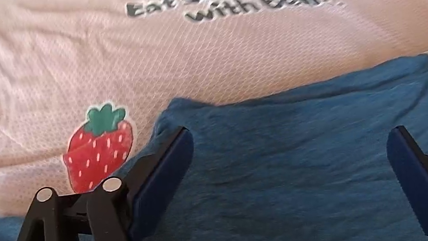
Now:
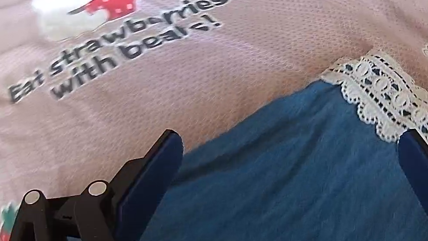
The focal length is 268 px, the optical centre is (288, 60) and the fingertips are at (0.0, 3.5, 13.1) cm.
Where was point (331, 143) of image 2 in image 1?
out of view
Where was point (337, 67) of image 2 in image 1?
out of view
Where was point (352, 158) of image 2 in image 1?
out of view
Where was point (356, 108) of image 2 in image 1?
out of view
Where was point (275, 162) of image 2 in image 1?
[401, 97]
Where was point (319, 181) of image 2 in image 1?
out of view
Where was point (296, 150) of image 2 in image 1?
[415, 91]
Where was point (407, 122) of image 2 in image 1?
out of view
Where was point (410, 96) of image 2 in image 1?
out of view
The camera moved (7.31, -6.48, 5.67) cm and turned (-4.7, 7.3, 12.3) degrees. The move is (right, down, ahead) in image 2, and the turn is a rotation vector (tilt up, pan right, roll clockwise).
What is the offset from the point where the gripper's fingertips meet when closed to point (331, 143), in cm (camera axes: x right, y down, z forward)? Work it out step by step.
Same point in image 1: out of view, so can't triangulate
Depth by eye ≈ 15.9 cm
Right of the camera ≈ 2.7 cm
Down from the camera ≈ 5.2 cm
From the fingertips = (right, down, depth) - fingertips = (2.7, 5.2, 15.9) - (0.0, 3.5, 13.1) = (2.7, 1.7, 2.8) cm
Would closing now pinch that exact spot? no
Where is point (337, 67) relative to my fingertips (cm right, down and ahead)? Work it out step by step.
Same point in image 1: out of view, so can't triangulate
Depth by eye ≈ 20.2 cm
Right of the camera = (x - centre x) · depth / focal length = (337 - 288) · 20.2 / 268 = 3.7 cm
Down from the camera = (y - centre y) · depth / focal length = (67 - 60) · 20.2 / 268 = 0.5 cm
From the fingertips = (right, down, depth) - fingertips = (3.7, 0.5, 20.2) - (0.0, 3.5, 13.1) = (3.7, -3.0, 7.1) cm
Would closing now pinch that exact spot? no
